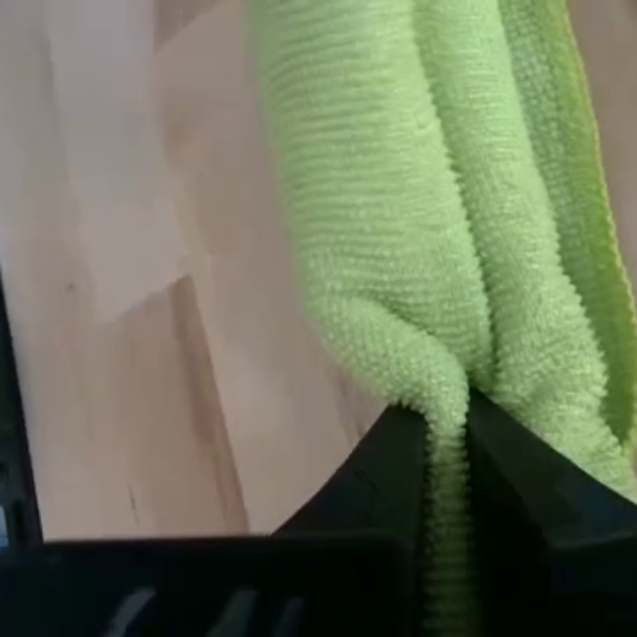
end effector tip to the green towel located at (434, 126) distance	55mm
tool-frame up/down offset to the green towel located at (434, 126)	52mm up
